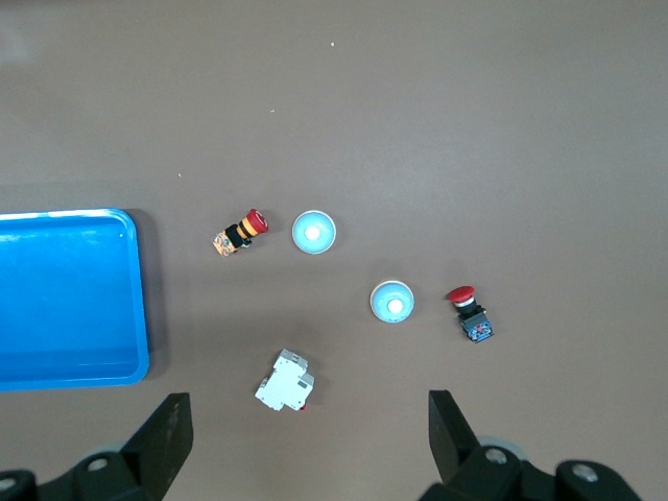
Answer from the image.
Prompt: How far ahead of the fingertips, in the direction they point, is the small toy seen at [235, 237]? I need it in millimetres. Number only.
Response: 421

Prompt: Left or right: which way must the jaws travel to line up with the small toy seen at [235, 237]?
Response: left

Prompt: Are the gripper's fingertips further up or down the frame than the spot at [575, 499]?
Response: up

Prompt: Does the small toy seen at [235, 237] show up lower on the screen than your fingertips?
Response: no

